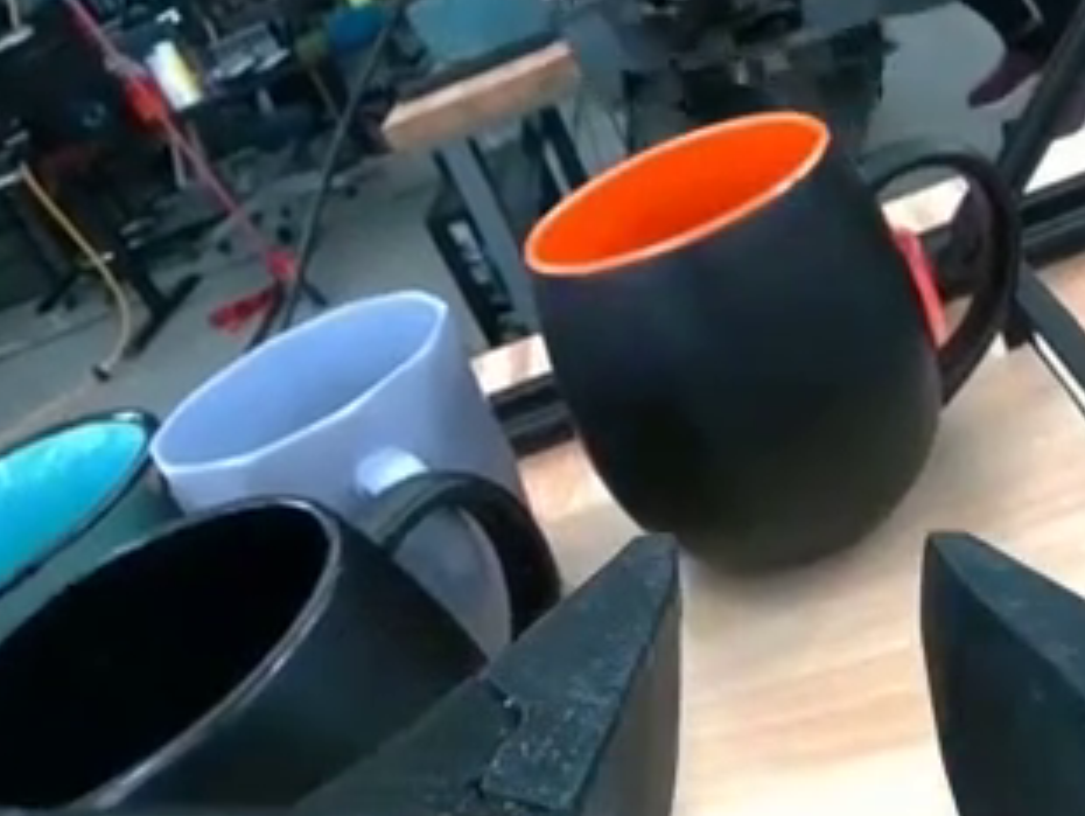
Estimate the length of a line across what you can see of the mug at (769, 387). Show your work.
Real span ≈ 13.8 cm
Edge pixels: (664, 141), (839, 550)
Apparent span = √((839 − 664)² + (550 − 141)²) = 445 px
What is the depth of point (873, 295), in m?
0.307
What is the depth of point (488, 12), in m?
2.355
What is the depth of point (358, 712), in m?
0.186
